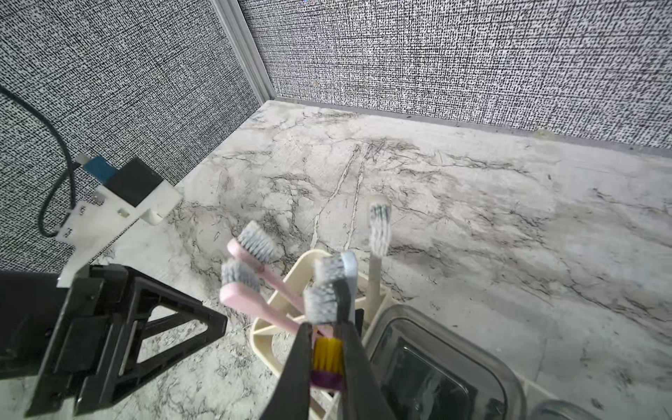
Which has more distance from the camera: pixel (344, 131) or pixel (124, 299)? -> pixel (344, 131)
camera to pixel (539, 352) distance pls -> around 20.4 cm
Measure pixel (257, 385) to pixel (154, 147), straight line. -> around 47.5 cm
Please tell me the depth of pixel (146, 30) as seen from the camera. -> around 43.6 cm
distance from camera to pixel (165, 135)? -> around 50.0 cm
What is the distance between the camera and pixel (257, 385)? -> around 24.6 cm
